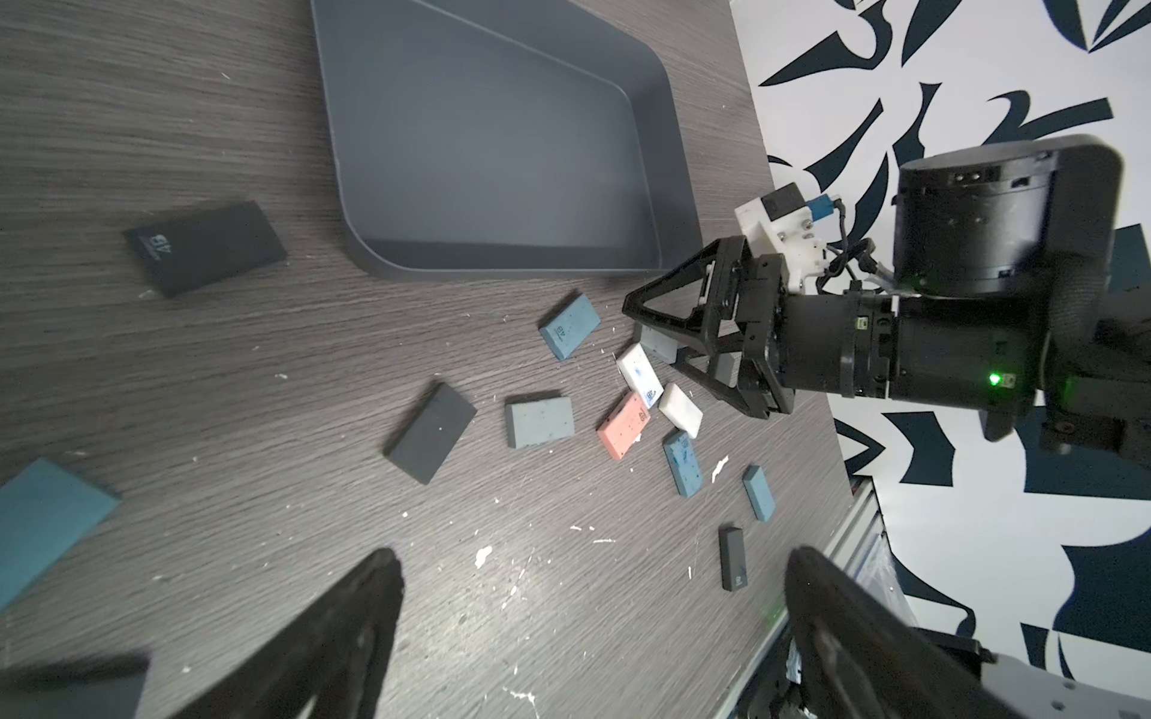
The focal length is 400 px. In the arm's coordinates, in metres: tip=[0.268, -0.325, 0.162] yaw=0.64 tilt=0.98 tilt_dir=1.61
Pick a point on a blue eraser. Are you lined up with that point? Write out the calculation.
Blue eraser: at (577, 320)
Where the gripper would land if lowered vertically: (398, 520)
Offset right in the picture ~ 0.103 m
Offset up in the picture ~ 0.119 m
Picture right, in the arm's axes = (cos(yaw), sin(yaw)) = (cos(0.64), sin(0.64)) = (0.802, 0.597)
Picture up, in the arm's axes = (-sin(yaw), cos(yaw)) = (-0.597, 0.802)
Move = offset right * picture right + offset up * picture up = 0.103 * (0.802, 0.597) + 0.119 * (-0.597, 0.802) = (0.012, 0.157) m
Target = tip + move = (0.268, -0.325) + (0.012, 0.157) = (0.280, -0.168) m
Length of the move = sqrt(0.012**2 + 0.157**2) = 0.157 m
Lined up (within 0.02 m)? 0.157 >= 0.02, so no
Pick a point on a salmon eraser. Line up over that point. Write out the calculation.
Salmon eraser: at (629, 417)
Where the gripper would land if lowered vertically: (398, 520)
Offset right in the picture ~ 0.156 m
Offset up in the picture ~ 0.059 m
Picture right, in the arm's axes = (cos(yaw), sin(yaw)) = (cos(0.64), sin(0.64)) = (0.802, 0.597)
Picture up, in the arm's axes = (-sin(yaw), cos(yaw)) = (-0.597, 0.802)
Move = offset right * picture right + offset up * picture up = 0.156 * (0.802, 0.597) + 0.059 * (-0.597, 0.802) = (0.090, 0.140) m
Target = tip + move = (0.268, -0.325) + (0.090, 0.140) = (0.358, -0.185) m
Length of the move = sqrt(0.090**2 + 0.140**2) = 0.166 m
Already lined up (within 0.02 m)? 0.166 >= 0.02, so no
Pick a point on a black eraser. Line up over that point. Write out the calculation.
Black eraser: at (193, 250)
Where the gripper would land if lowered vertically: (398, 520)
Offset right in the picture ~ -0.095 m
Offset up in the picture ~ 0.103 m
Picture right, in the arm's axes = (cos(yaw), sin(yaw)) = (cos(0.64), sin(0.64)) = (0.802, 0.597)
Picture up, in the arm's axes = (-sin(yaw), cos(yaw)) = (-0.597, 0.802)
Move = offset right * picture right + offset up * picture up = -0.095 * (0.802, 0.597) + 0.103 * (-0.597, 0.802) = (-0.138, 0.026) m
Target = tip + move = (0.268, -0.325) + (-0.138, 0.026) = (0.130, -0.299) m
Length of the move = sqrt((-0.138)**2 + 0.026**2) = 0.140 m
Already lined up (within 0.02 m)? 0.140 >= 0.02, so no
